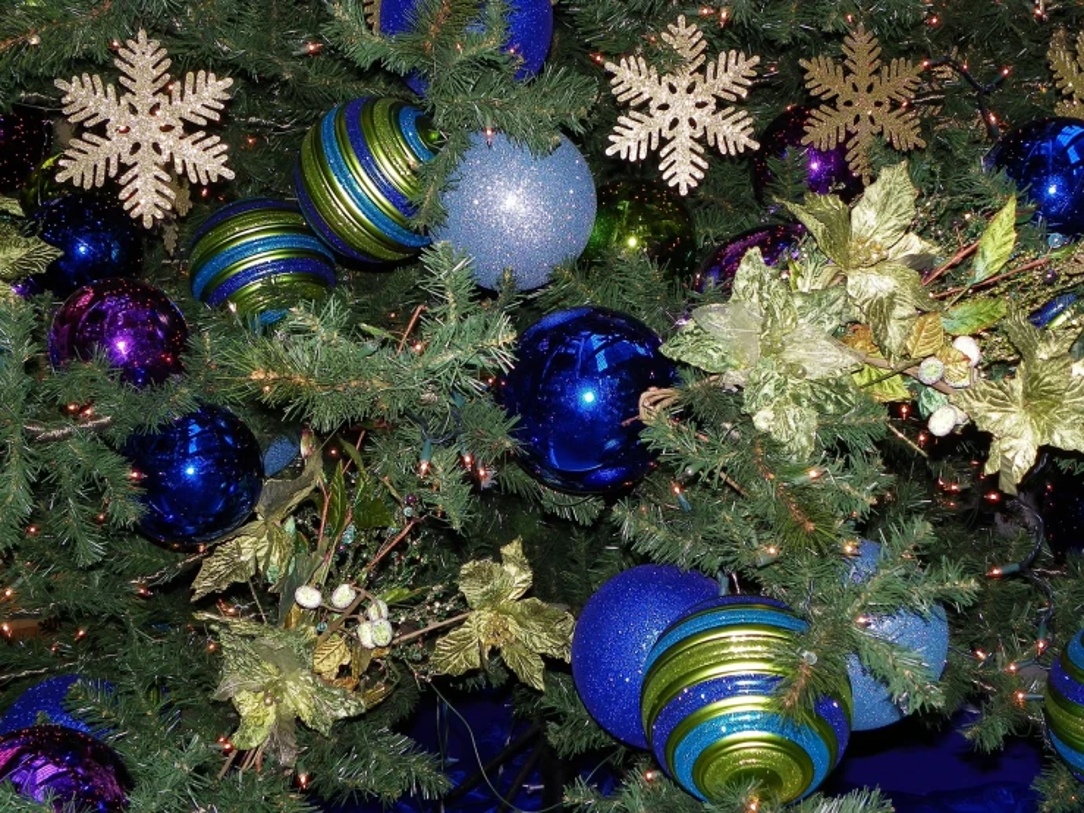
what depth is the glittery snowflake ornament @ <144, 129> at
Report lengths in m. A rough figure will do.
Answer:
The camera is 1.32 m from the glittery snowflake ornament @ <144, 129>.
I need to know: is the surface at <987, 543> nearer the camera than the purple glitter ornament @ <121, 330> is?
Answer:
nope
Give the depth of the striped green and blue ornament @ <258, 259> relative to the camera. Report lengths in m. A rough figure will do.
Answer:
That's 1.39 m.
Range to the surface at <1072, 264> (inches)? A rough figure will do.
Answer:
Approximately 50 in.
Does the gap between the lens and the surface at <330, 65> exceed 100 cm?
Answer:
yep
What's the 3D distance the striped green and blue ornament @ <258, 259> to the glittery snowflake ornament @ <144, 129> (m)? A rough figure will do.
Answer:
0.14 m
